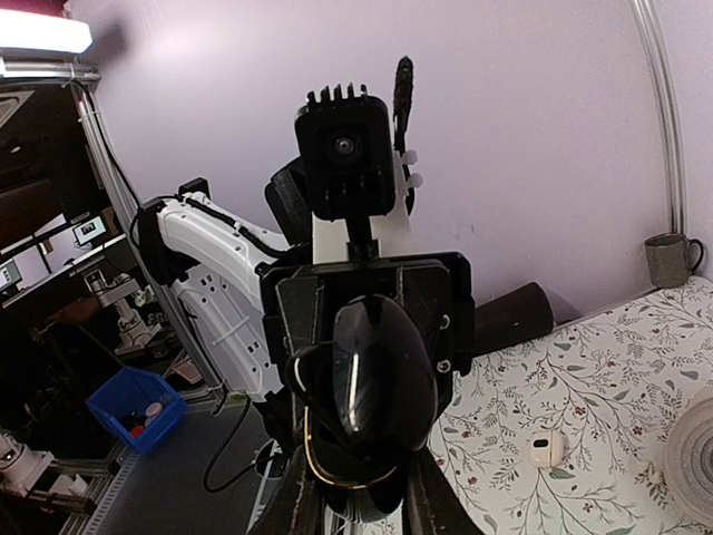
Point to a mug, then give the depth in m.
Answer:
(668, 259), 0.547 m

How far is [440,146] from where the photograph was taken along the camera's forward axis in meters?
0.582

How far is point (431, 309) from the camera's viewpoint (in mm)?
140

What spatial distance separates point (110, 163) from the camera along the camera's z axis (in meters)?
0.597

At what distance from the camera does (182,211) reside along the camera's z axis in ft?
1.275

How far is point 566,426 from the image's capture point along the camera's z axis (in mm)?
425

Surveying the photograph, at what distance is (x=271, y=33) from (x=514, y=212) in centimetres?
50.4

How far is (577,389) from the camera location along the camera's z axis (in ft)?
1.546

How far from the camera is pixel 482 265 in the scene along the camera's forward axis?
2.153 feet

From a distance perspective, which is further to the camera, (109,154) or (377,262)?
(109,154)

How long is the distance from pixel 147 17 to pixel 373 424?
746 millimetres

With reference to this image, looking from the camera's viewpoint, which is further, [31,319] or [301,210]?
[31,319]

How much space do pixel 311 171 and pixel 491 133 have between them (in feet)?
1.689

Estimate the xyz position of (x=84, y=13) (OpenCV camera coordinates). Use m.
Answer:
(-0.537, -0.492, 0.494)

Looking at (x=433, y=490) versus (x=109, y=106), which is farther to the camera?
(x=109, y=106)

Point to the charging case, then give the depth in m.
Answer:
(546,449), 0.385 m

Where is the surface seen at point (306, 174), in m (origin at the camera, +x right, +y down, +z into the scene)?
(-0.021, -0.036, 0.149)

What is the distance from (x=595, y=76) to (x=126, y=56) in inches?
32.87

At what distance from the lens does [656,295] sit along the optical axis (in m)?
0.563
